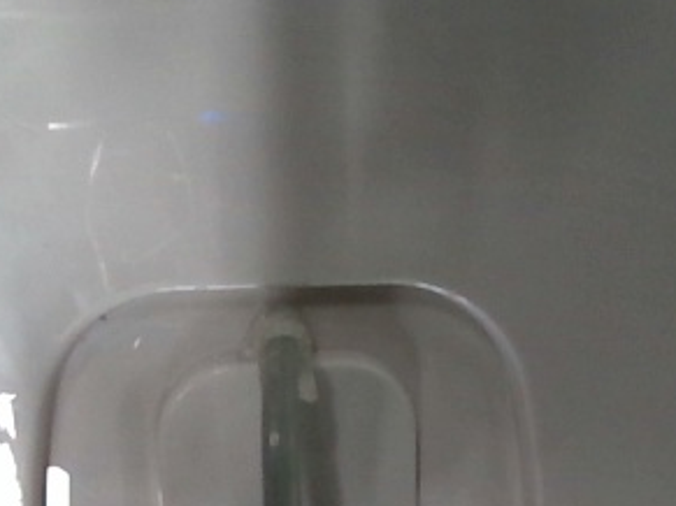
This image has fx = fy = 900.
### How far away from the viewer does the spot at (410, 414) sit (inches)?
8.3 inches

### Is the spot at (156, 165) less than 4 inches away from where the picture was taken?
no

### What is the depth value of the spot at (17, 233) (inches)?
7.7 inches

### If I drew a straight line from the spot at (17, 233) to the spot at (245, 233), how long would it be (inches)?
1.9 inches

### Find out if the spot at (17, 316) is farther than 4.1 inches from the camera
yes

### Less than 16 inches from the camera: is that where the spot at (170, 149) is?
yes

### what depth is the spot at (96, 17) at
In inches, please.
7.5 inches

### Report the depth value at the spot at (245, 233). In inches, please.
7.9 inches

